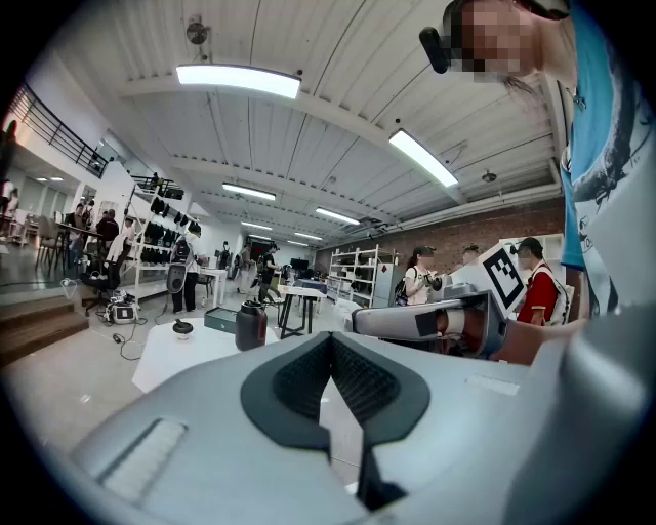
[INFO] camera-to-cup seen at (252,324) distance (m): 0.54
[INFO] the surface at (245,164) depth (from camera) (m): 2.44
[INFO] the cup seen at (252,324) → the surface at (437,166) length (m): 2.27
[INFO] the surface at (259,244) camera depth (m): 4.81
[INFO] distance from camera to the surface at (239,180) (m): 2.88
